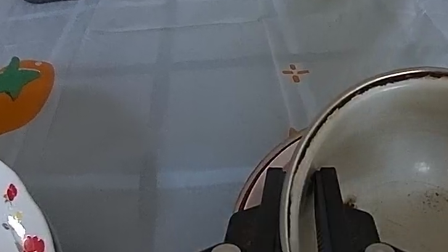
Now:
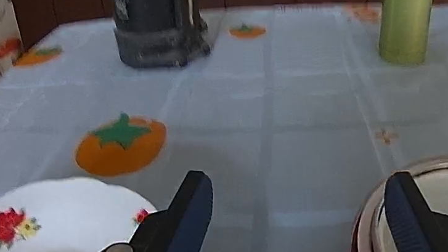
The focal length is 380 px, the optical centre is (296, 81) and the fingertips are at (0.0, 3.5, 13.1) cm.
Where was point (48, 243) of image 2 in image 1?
out of view
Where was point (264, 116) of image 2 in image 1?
[161, 50]
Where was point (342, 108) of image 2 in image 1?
[248, 38]
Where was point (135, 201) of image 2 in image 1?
[5, 174]
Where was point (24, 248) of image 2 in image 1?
out of view
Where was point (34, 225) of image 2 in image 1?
out of view
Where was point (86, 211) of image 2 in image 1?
out of view
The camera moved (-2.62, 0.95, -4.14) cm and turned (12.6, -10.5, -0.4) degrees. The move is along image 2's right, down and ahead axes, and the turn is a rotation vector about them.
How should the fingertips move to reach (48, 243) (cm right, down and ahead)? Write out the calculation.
Match in image 1: out of view, so can't triangulate
Estimated depth ~ 19.0 cm
Right of the camera ~ -15.9 cm
Down from the camera ~ 10.5 cm
Offset = (right, down, depth) - fingertips = (-15.9, 10.5, 19.0) - (0.0, 3.5, 13.1) = (-15.9, 7.0, 5.9) cm
Between the fingers? no
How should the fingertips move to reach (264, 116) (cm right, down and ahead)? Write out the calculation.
Match in image 1: (161, 50)
Lens distortion: too large to triangulate
Estimated depth ~ 35.2 cm
Right of the camera = (x - centre x) * depth / focal length = (264 - 296) * 35.2 / 380 = -3.0 cm
Down from the camera = (y - centre y) * depth / focal length = (116 - 81) * 35.2 / 380 = 3.2 cm
Offset = (right, down, depth) - fingertips = (-3.0, 3.2, 35.2) - (0.0, 3.5, 13.1) = (-3.0, -0.3, 22.1) cm
Between the fingers? no
